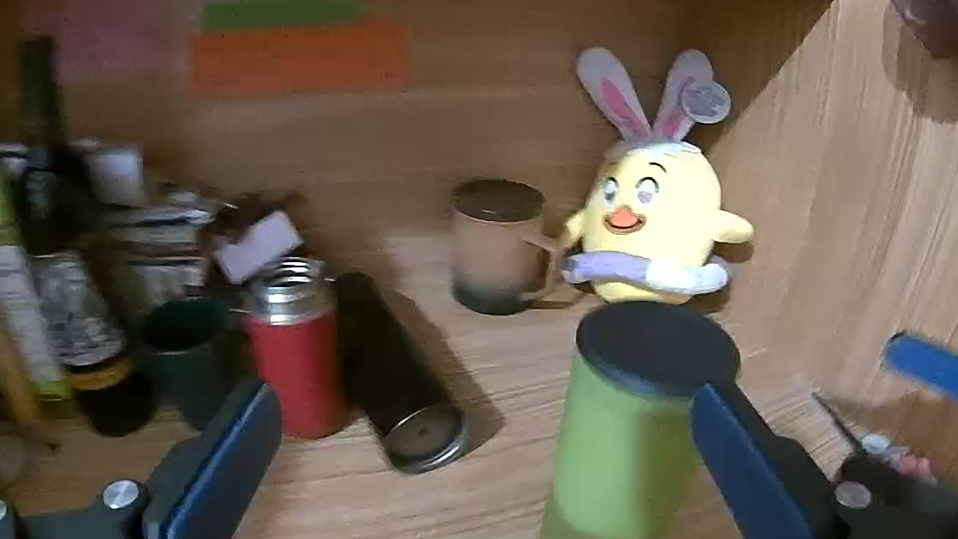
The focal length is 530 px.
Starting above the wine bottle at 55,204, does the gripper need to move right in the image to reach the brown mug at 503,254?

yes

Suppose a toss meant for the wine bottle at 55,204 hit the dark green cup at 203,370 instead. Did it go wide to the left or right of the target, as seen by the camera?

right

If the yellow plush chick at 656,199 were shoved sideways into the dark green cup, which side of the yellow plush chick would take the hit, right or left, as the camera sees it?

left

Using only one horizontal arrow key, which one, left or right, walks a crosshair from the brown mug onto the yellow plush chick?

right

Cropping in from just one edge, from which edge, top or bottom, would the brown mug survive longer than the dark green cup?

bottom

